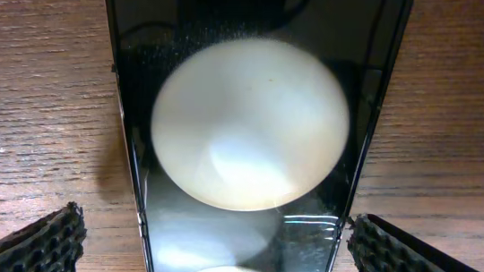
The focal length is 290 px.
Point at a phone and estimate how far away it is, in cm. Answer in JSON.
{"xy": [327, 7], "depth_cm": 7.1}
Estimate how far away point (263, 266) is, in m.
0.115
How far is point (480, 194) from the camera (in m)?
0.105
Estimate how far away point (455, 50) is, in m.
0.082
